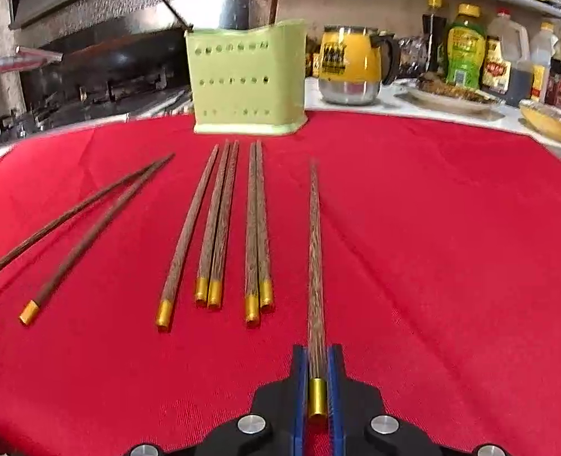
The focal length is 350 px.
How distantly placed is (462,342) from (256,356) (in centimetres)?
9.7

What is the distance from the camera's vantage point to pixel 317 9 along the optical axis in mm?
765

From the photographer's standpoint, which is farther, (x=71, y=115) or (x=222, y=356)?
(x=71, y=115)

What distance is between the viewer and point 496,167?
31.4cm

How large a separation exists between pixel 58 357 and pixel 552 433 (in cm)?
23.7

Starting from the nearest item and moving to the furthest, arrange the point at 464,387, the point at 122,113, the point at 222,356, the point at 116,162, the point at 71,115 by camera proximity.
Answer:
the point at 464,387
the point at 222,356
the point at 116,162
the point at 122,113
the point at 71,115

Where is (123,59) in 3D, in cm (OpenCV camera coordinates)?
(-33.6, -36.4, 62.1)

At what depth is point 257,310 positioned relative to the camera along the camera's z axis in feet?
0.534

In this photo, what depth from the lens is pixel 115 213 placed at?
0.263 metres

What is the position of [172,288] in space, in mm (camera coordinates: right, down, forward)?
(-58, 31, 178)

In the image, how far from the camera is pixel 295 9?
0.775 m

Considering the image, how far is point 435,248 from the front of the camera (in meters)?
0.202

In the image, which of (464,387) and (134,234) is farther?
(134,234)

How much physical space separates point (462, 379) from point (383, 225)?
0.403 feet

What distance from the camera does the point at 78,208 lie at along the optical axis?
0.888ft

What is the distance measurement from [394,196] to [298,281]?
0.123 metres

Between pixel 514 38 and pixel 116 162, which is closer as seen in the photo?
pixel 116 162

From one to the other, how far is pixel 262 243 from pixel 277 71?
0.797ft

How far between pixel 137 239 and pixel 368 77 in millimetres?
436

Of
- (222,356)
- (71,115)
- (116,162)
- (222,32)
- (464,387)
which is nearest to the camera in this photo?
(464,387)

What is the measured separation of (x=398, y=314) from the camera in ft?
0.524

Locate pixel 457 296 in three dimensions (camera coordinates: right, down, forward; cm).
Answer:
(9.4, 3.5, 16.6)

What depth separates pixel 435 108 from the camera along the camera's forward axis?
1.747 feet
